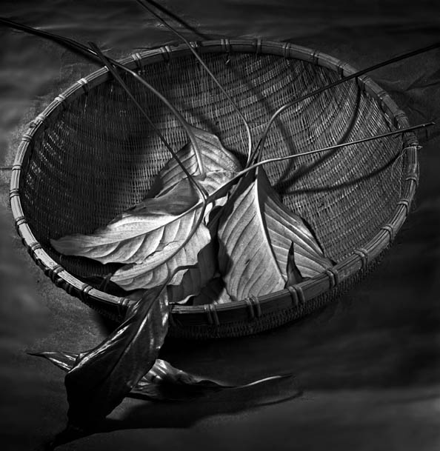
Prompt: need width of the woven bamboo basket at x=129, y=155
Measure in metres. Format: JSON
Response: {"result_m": 0.44}

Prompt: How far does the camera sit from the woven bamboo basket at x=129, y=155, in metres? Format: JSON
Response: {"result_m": 1.33}

